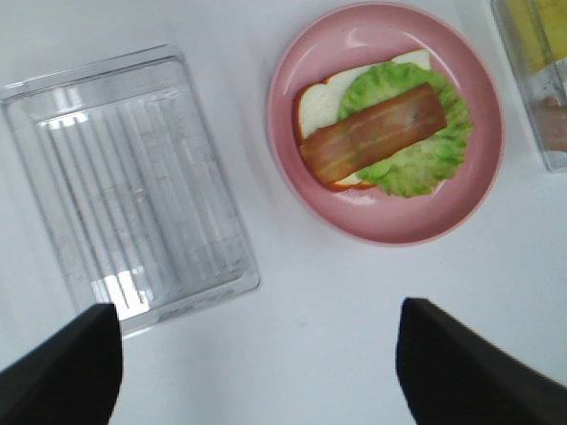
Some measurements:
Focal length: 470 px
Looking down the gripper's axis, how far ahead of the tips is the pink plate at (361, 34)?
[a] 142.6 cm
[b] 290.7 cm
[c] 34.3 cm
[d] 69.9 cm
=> c
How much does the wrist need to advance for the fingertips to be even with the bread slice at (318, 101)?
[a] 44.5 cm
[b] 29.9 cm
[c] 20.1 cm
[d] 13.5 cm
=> b
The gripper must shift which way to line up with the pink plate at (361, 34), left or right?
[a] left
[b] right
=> b
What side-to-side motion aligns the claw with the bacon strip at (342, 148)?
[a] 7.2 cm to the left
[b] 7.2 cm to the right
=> b
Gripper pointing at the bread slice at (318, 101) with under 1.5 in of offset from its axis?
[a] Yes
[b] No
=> b
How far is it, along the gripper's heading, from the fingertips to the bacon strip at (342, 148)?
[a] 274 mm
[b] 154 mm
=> a
